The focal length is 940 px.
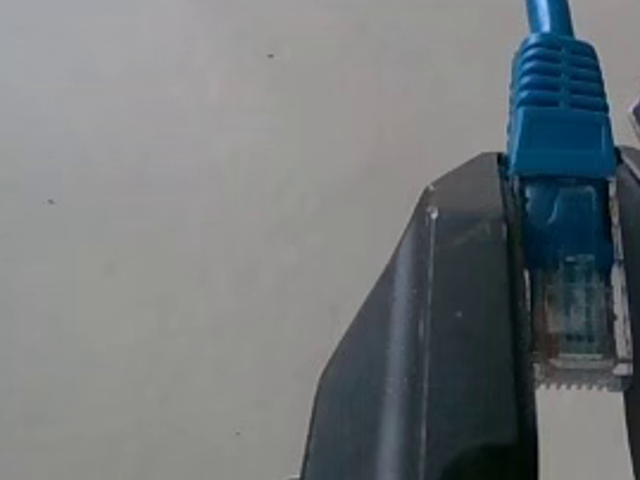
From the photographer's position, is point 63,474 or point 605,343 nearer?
point 605,343

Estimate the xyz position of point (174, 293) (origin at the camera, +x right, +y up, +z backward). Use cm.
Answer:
(-2.3, -0.8, -15.9)

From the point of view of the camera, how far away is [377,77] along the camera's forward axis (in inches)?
7.80

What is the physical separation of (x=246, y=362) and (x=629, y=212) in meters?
0.079

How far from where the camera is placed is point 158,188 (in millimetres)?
176

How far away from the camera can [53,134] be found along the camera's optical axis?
186 millimetres

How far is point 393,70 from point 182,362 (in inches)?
3.24

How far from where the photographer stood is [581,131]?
0.307 ft

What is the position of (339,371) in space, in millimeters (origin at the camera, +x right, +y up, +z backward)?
(2, -10, -71)

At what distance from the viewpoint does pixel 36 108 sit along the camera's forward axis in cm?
19.0

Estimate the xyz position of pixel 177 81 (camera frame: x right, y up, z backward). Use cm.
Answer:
(-2.9, 3.3, -19.7)

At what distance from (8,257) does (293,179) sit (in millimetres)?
49

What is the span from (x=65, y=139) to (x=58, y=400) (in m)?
0.058

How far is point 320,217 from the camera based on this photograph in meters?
0.170

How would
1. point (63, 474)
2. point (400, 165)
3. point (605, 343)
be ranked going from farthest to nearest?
point (400, 165), point (63, 474), point (605, 343)

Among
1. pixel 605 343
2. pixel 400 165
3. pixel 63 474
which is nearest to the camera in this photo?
pixel 605 343

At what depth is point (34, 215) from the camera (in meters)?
0.171

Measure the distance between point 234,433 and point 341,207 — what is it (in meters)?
0.048

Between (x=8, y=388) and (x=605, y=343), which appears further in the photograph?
(x=8, y=388)

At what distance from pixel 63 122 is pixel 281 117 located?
0.041m

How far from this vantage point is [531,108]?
0.317 feet

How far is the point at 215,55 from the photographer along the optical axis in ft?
0.665

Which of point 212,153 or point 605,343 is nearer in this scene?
point 605,343
